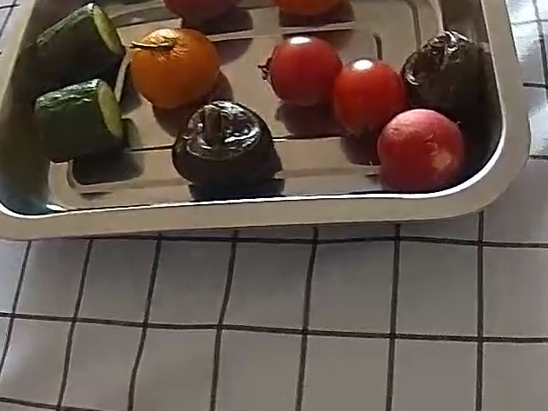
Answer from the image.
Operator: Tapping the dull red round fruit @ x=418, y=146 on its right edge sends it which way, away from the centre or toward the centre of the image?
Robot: Toward the centre
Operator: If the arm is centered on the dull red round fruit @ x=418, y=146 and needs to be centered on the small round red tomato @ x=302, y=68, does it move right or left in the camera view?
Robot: Left
